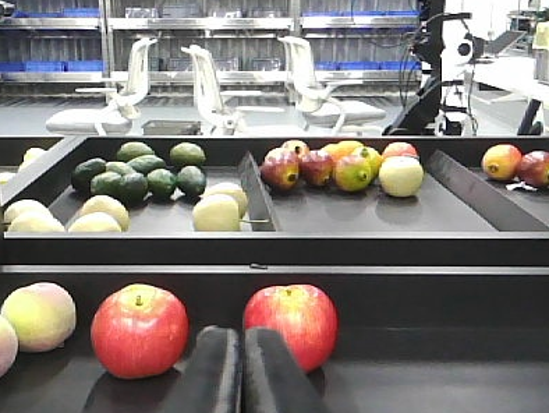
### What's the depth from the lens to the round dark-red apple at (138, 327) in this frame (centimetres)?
Roughly 67.2 cm from the viewpoint.

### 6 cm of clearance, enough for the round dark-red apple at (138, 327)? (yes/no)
no

